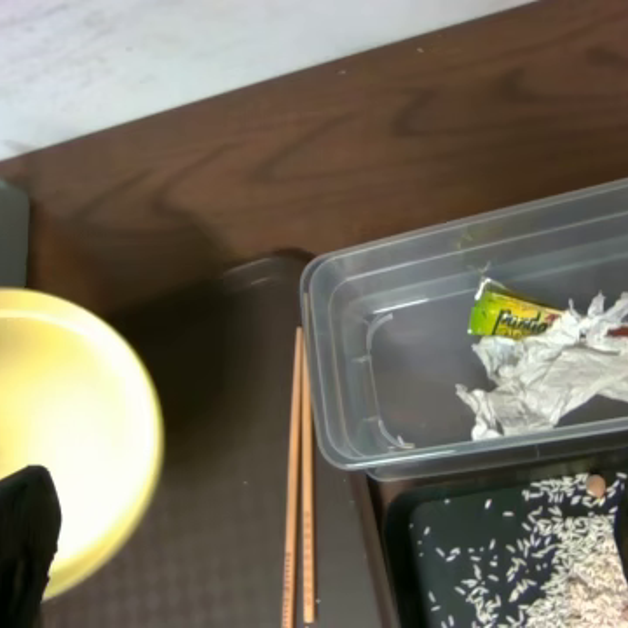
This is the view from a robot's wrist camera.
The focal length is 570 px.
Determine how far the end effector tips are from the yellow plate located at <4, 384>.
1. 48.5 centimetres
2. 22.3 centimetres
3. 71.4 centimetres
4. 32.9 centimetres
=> 4
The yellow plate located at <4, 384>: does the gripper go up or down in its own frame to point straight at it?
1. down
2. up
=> 1
